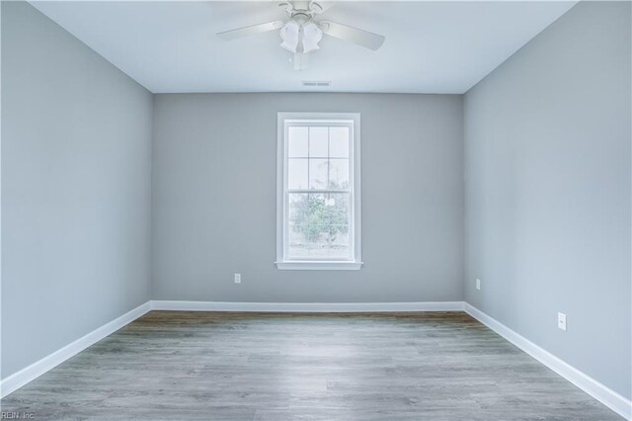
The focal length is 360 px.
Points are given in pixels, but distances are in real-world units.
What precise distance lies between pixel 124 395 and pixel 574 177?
10.9 ft

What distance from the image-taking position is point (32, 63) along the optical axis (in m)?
2.47

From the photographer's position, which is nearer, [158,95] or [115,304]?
[115,304]

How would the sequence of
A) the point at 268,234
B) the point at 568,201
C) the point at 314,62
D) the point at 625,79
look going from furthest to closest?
the point at 268,234 > the point at 314,62 > the point at 568,201 > the point at 625,79

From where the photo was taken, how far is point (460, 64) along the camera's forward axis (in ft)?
11.2

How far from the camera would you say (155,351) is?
2994 mm

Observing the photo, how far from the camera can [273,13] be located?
2568 mm

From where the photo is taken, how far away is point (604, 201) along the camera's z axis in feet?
7.26

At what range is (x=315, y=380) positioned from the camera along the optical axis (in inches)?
97.2

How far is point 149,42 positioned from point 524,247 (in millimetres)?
3594

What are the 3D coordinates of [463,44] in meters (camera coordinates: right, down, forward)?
(1.24, -1.39, 3.02)

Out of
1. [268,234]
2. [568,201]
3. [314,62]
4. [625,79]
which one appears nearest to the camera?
[625,79]

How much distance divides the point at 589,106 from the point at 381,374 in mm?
2283

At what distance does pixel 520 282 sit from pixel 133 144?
13.1 feet

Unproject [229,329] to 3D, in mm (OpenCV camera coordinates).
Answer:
(-851, 1172, 3531)

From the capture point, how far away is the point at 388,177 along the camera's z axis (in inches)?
166

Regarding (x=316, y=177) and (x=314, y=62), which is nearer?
(x=314, y=62)

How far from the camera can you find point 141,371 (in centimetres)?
262

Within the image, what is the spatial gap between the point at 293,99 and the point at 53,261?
2835 millimetres

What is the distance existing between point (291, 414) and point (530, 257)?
225 cm

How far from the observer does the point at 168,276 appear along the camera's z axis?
421 centimetres

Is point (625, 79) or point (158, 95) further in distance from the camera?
point (158, 95)

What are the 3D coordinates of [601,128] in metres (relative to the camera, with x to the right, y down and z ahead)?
(1.78, -0.51, 2.23)
